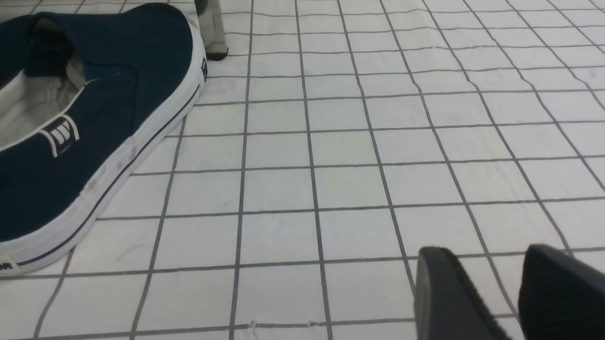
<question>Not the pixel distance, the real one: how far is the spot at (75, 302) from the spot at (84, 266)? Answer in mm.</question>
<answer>27 millimetres or so.</answer>
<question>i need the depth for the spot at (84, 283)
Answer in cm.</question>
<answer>It's roughly 29.6 centimetres from the lens.</answer>
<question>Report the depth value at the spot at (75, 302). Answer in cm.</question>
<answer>28.7 centimetres.</answer>
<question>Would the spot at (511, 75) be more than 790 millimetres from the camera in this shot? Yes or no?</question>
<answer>No</answer>
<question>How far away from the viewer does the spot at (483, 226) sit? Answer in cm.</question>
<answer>About 32.5 centimetres from the camera.</answer>
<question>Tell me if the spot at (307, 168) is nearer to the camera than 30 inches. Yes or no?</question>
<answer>Yes</answer>
